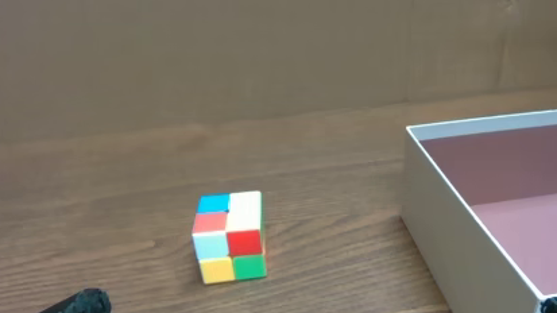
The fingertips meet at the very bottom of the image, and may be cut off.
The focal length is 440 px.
Measured from the fingertips, the box at (523, 177) is 36.6cm away.
Looking down the gripper's axis, the fingertips are behind the cube at (227, 221) by 19.9cm.
